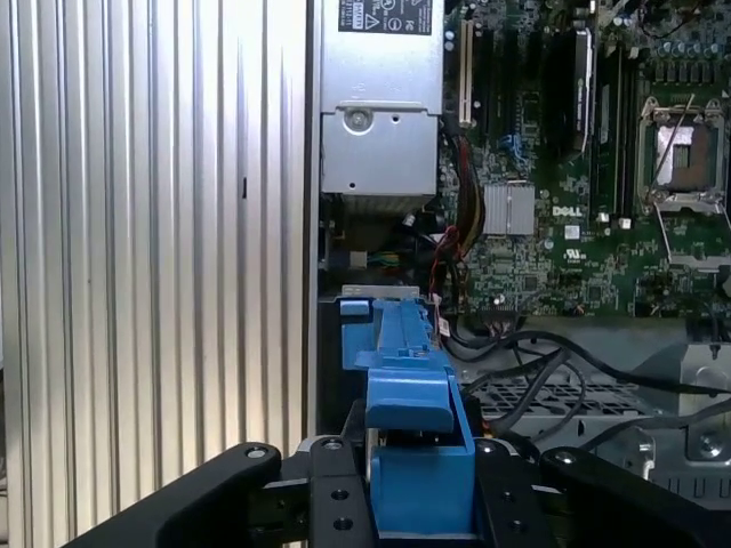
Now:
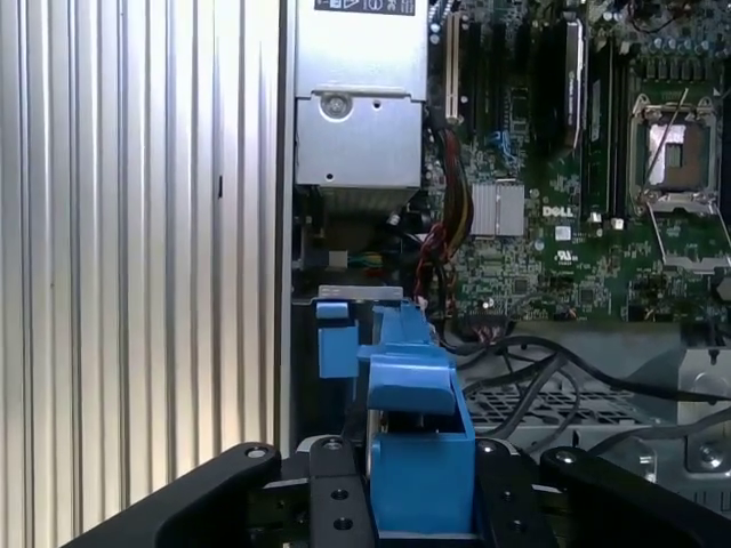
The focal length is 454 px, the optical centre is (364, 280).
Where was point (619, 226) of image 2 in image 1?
[626, 225]
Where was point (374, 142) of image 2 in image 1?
[392, 153]
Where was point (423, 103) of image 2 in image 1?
[438, 116]
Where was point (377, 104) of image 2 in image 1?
[396, 118]
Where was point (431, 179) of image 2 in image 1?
[445, 181]
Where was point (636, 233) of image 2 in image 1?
[643, 232]
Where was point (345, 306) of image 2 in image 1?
[366, 304]
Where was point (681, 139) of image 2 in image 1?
[689, 141]
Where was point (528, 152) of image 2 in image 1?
[538, 154]
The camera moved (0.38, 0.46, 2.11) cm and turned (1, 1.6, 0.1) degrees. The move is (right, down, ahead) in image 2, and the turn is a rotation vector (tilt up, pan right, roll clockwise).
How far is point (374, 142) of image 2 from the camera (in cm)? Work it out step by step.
In image 1: (392, 153)
Lens distortion: small
With the camera's turn undone = (392, 153) rotated by (-1, -1.6, -0.1) degrees = (379, 162)
Disparity in y = 162 − 142 = 20 px
Pixels from centre = 162 − 280 = -118 px
Depth = (focal length × move down − pixels from centre × move ahead) ÷ disparity = (454 × 0.46 − (-118) × 2.11) ÷ 20 = (208.84 − (-248.98)) ÷ 20 = 457.82 ÷ 20 = 22.9 cm
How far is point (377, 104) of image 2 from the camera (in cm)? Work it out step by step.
In image 1: (396, 118)
Lens distortion: small
With the camera's turn undone = (396, 118) rotated by (-1, -1.6, -0.1) degrees = (383, 127)
Disparity in y = 127 − 104 = 23 px
Pixels from centre = 127 − 280 = -153 px
Depth = (focal length × move down − pixels from centre × move ahead) ÷ disparity = (454 × 0.46 − (-153) × 2.11) ÷ 23 = (208.84 − (-322.83)) ÷ 23 = 531.67 ÷ 23 = 23.1 cm
